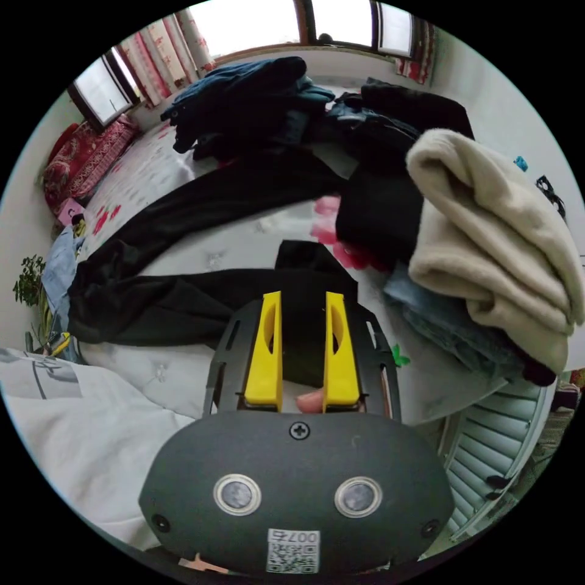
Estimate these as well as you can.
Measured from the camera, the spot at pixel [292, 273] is 10.5 inches away.
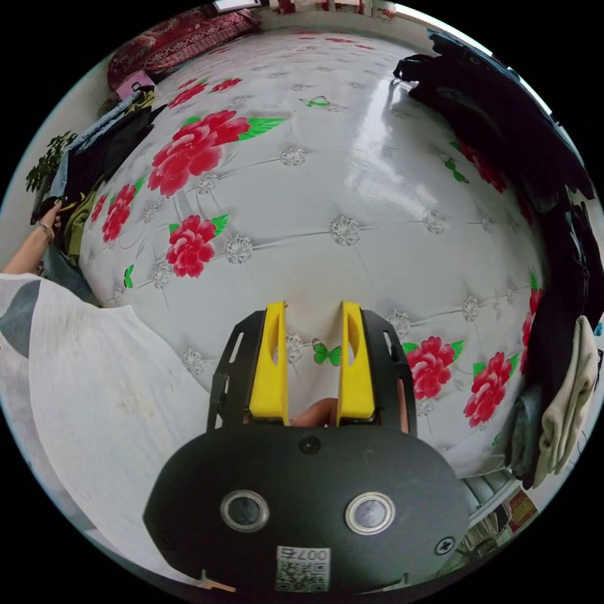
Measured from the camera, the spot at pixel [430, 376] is 7.2 inches away.
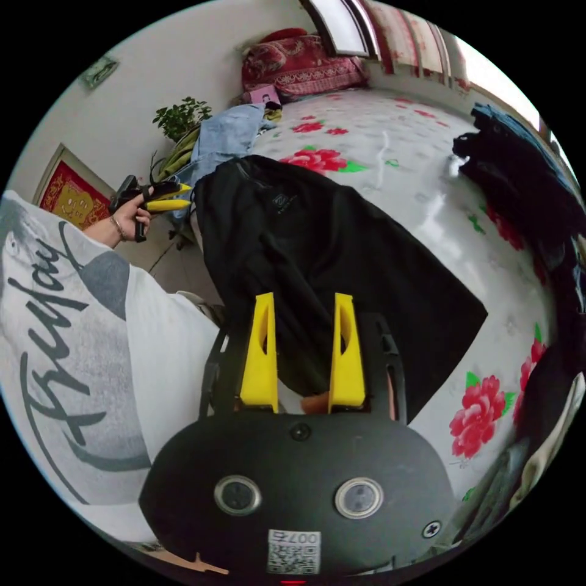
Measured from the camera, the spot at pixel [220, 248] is 12.3 inches away.
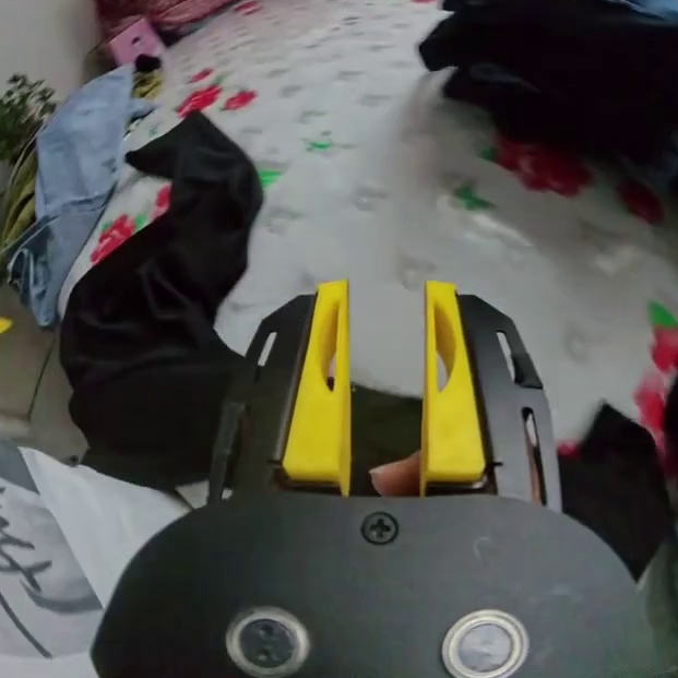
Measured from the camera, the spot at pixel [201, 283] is 14.6 inches away.
